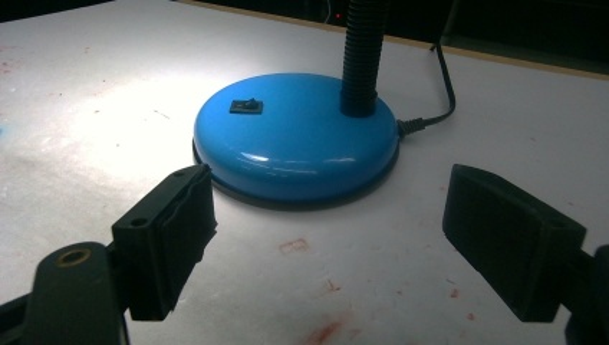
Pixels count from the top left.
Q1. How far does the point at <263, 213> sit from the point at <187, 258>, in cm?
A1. About 9.4 cm

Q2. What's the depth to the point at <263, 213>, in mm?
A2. About 172 mm

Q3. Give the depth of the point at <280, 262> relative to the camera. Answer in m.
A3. About 0.148 m

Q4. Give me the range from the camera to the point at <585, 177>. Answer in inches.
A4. About 8.0 in

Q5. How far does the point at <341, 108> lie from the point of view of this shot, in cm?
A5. About 21.1 cm

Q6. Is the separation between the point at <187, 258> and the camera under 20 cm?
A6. Yes

